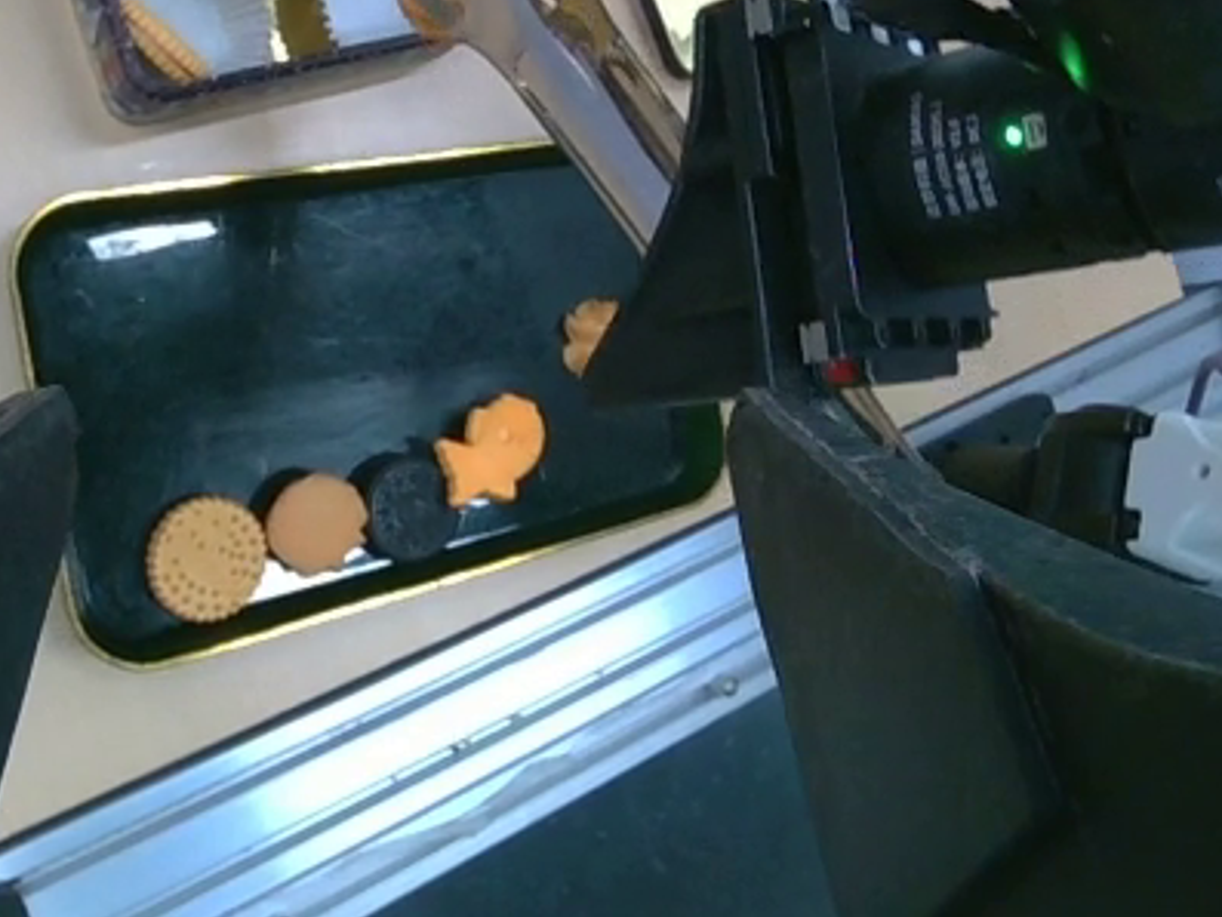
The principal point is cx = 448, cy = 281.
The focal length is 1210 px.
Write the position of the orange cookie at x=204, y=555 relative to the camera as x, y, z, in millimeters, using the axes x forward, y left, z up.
(471, 95, -107)
